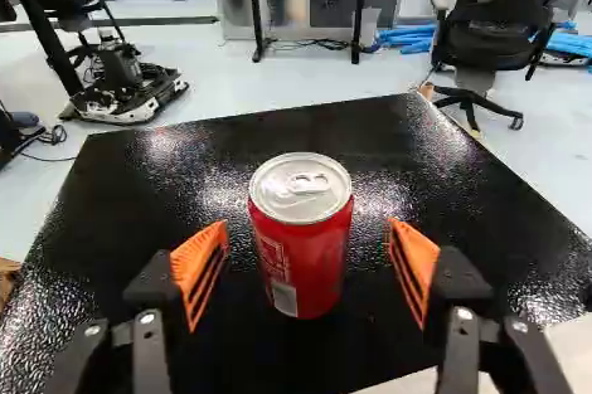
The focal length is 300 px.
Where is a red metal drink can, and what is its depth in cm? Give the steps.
Position in the image: (320, 251)
Edges: (253, 236), (348, 236)
Apparent size = 348 - 253 = 95 px
Real size ~ 5.1 cm
Depth = focal length * real size / apparent size = 300 * 5.1 / 95 = 16.1 cm
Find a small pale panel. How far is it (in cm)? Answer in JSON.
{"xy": [285, 297], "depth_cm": 18.6}
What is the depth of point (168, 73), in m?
2.149
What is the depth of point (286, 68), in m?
2.479
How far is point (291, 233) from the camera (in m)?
0.146
